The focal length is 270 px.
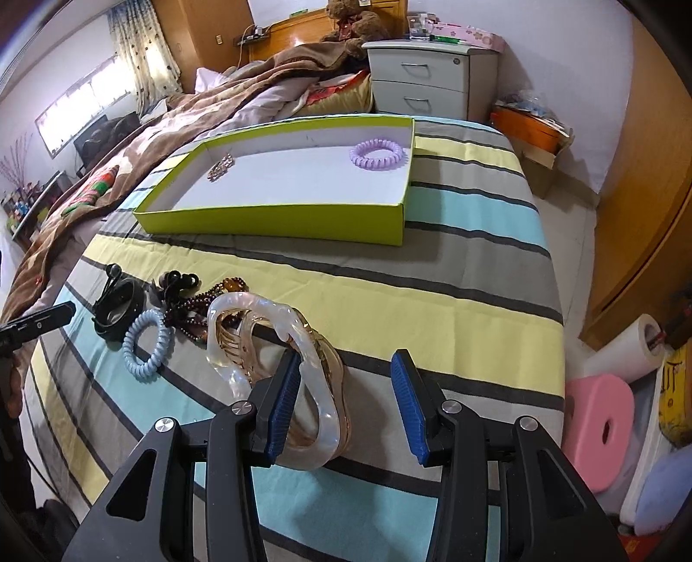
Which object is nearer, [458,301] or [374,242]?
[458,301]

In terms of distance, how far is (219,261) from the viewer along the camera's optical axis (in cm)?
18.7

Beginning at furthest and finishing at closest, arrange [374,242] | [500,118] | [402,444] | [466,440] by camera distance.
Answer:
1. [500,118]
2. [374,242]
3. [402,444]
4. [466,440]

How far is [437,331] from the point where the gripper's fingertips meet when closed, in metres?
0.050

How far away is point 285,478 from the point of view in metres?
0.101

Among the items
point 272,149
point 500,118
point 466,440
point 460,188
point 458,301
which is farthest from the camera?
point 500,118

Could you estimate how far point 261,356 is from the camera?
139 mm

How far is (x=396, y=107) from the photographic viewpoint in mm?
824

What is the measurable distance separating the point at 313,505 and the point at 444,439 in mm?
73

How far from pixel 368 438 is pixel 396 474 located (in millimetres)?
22

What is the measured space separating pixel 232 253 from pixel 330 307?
0.311 ft

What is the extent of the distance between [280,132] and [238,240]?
0.157m

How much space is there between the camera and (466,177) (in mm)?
200

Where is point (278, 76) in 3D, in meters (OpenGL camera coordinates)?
(-0.224, 0.733, -0.671)

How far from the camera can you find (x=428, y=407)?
0.077 m

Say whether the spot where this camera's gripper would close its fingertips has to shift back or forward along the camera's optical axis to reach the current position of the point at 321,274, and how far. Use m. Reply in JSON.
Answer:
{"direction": "forward", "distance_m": 0.034}

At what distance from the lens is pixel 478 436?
0.202 feet

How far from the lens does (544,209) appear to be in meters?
0.824

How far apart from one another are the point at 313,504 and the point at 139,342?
0.553 feet

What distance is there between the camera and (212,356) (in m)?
0.113

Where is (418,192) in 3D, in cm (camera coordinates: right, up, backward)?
(5.8, 7.8, -19.5)

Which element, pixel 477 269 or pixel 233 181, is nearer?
pixel 477 269

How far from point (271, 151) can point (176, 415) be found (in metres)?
0.290

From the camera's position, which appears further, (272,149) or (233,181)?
(272,149)

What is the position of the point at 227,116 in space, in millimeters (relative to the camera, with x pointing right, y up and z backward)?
(-380, 568, -668)

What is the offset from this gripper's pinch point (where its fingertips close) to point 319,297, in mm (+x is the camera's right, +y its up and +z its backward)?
(-15, 32, -25)

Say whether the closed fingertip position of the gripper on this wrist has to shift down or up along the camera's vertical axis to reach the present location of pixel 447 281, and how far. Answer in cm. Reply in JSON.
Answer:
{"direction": "up", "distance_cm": 4.2}
